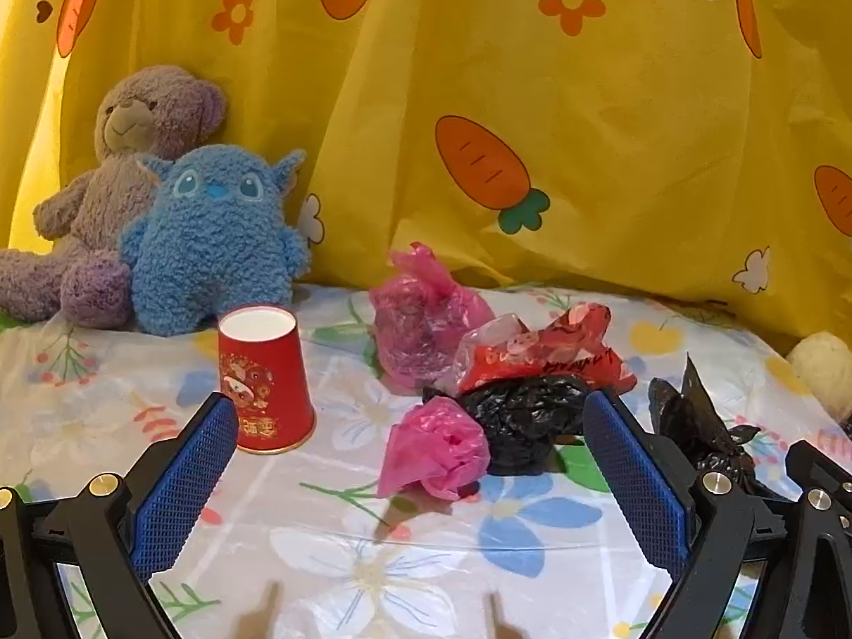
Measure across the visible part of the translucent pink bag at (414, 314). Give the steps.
Real size: about 8.5 cm
Endpoints: (377, 355), (451, 276)
Size in the image = sqrt((451 - 377)^2 + (355 - 276)^2) = 108 px
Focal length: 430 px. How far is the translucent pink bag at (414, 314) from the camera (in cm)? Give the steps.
Depth = focal length * real size / size in the image = 430 * 8.5 / 108 = 33.8 cm
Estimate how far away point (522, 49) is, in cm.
42.6
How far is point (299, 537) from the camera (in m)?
0.201
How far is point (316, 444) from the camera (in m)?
0.275
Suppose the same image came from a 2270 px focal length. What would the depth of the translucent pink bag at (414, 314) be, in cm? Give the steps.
Depth = focal length * real size / size in the image = 2270 * 8.5 / 108 = 178.7 cm
